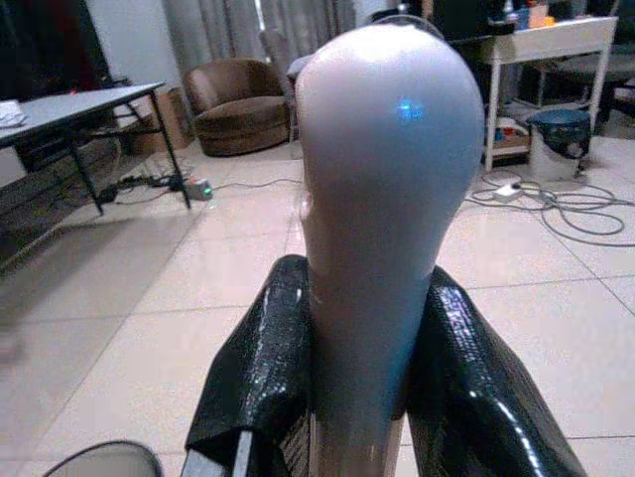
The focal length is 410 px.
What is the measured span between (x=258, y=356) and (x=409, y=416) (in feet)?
0.123

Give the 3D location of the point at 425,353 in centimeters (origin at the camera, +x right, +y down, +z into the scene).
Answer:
(1.8, 1.9, 6.7)

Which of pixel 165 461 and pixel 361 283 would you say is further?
pixel 165 461

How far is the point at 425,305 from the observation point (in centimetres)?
7.1

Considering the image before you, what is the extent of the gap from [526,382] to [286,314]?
37 mm

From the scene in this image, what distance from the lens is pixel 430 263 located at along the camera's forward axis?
6.1 cm

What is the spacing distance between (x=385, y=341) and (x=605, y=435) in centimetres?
99.9

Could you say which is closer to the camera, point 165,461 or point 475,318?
point 475,318

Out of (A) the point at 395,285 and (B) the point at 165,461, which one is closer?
(A) the point at 395,285

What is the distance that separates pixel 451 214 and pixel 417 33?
0.094 ft

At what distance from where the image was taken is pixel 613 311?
1046 mm

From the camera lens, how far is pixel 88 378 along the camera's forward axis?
3.574 ft

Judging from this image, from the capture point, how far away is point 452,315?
66mm

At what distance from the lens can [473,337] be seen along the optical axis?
2.45 inches

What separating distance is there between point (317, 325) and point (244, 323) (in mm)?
12

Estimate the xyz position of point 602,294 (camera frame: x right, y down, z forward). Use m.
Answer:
(0.777, 0.153, 1.101)

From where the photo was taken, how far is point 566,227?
139.5 centimetres

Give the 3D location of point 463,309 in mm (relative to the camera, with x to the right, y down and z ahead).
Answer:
(24, 12, 67)

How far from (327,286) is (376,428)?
0.114 feet

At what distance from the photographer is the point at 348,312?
63mm

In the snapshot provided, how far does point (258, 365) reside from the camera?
0.057 meters
